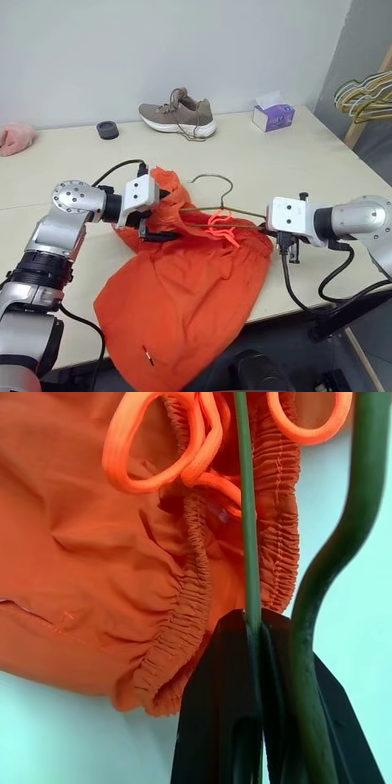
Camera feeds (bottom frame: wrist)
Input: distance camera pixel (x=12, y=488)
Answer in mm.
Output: The depth is 131 mm.
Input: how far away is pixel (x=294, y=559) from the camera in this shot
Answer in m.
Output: It's about 0.11 m away.
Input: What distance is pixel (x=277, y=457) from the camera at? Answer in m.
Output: About 0.11 m from the camera.
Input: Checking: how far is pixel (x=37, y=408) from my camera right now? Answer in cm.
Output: 14 cm from the camera.
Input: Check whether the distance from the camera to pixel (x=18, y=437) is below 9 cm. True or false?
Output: False.
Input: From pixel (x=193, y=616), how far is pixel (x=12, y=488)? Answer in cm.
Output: It comes to 9 cm.
